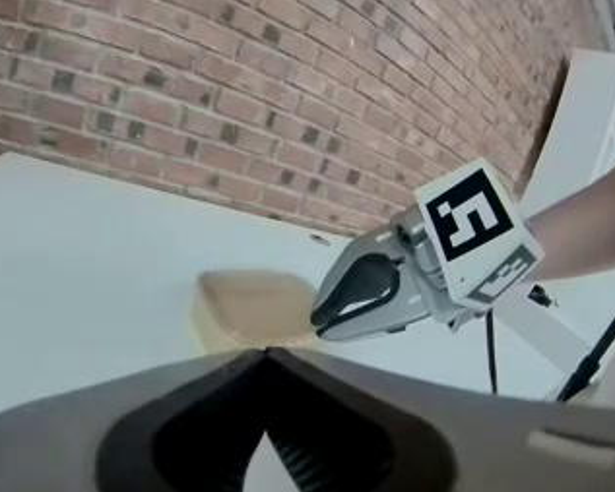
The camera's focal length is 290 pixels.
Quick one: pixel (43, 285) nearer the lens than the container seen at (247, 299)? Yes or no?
yes
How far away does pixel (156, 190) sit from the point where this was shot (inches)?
I'd estimate 22.5 inches.
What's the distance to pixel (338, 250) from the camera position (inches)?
About 29.0 inches.
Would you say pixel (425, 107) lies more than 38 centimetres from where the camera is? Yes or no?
yes
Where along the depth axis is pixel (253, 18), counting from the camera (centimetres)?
About 48.7 centimetres from the camera.
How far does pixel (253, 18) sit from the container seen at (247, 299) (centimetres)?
Roughly 54.9 centimetres.
